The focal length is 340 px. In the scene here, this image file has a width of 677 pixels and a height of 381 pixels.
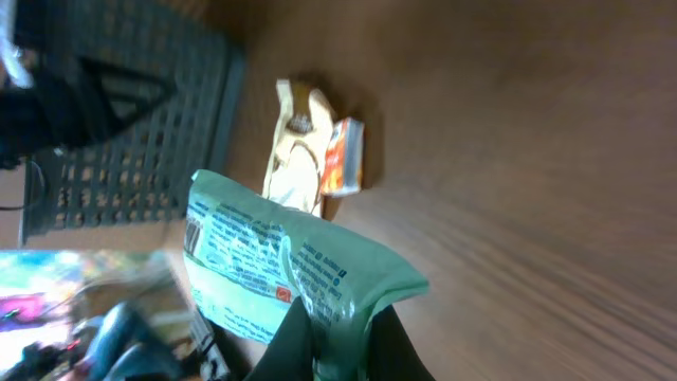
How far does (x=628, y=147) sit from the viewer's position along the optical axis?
0.206m

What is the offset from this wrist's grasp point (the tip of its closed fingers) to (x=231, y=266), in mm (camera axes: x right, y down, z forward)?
(-33, -10, 15)

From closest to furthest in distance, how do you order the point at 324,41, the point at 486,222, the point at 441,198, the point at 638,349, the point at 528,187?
the point at 638,349
the point at 528,187
the point at 486,222
the point at 441,198
the point at 324,41

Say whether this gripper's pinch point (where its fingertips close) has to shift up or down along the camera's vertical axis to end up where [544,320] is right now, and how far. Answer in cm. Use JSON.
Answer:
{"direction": "down", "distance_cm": 5.4}

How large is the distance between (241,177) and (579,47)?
495 millimetres

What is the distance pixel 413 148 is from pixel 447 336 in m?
0.167

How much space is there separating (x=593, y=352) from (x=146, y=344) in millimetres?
1936

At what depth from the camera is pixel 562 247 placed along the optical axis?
0.227 meters

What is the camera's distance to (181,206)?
63.3 centimetres

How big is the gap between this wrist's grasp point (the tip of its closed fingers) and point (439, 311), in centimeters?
22.5

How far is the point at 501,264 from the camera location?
0.838 feet

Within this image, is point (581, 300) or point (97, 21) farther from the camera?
point (97, 21)

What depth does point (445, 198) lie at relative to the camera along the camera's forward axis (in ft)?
0.973

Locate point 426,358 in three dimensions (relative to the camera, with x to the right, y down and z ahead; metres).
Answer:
(0.079, 0.146, 0.296)

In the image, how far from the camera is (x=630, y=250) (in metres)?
0.201

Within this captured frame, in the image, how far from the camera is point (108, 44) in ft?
1.587

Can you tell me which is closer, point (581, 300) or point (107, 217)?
point (581, 300)

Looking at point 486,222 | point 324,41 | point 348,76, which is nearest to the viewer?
point 486,222

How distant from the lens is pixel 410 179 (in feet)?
1.068

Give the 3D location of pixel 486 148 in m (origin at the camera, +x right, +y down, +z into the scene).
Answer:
(0.120, -0.032, 0.274)

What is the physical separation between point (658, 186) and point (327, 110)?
28.1cm

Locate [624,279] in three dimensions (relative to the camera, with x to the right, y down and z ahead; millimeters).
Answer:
(172, 54, 202)

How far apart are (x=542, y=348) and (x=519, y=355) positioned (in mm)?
17

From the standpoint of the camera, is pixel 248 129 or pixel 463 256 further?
pixel 248 129

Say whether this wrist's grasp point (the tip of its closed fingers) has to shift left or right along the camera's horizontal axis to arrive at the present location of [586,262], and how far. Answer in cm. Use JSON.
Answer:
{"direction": "right", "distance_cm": 16.0}

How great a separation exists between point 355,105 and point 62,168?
429 millimetres

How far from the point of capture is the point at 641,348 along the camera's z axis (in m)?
0.194
